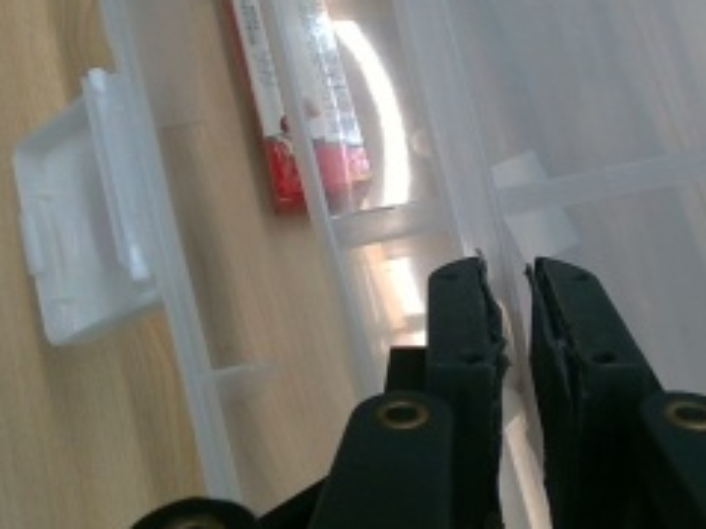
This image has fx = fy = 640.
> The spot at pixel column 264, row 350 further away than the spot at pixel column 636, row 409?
Yep
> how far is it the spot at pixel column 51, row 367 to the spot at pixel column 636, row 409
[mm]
My estimate is 243 mm.
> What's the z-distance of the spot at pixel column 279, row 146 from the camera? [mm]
I'd estimate 271 mm.
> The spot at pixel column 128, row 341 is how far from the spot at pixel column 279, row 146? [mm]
Roughly 98 mm.
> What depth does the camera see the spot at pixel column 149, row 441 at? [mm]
About 260 mm.
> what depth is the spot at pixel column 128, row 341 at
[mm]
It's roughly 269 mm from the lens.
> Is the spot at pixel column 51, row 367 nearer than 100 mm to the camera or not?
Nope
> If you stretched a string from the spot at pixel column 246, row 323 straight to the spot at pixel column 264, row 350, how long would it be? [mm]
I'd say 13 mm.
